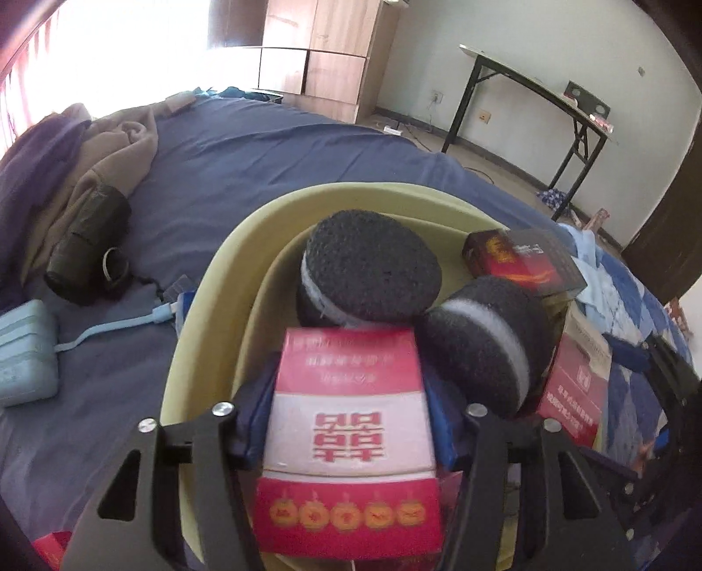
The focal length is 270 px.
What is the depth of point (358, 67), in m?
1.107
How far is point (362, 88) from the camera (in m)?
1.220
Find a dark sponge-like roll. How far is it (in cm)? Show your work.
Location: (367, 268)
Opposite edges: (301, 268), (440, 268)
Size in pixels = 440 - 301 = 139 px
Real size ≈ 6.1 cm
Distance = focal length × real size / size in pixels = 270 × 6.1 / 139 = 11.8 cm
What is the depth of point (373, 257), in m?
0.114
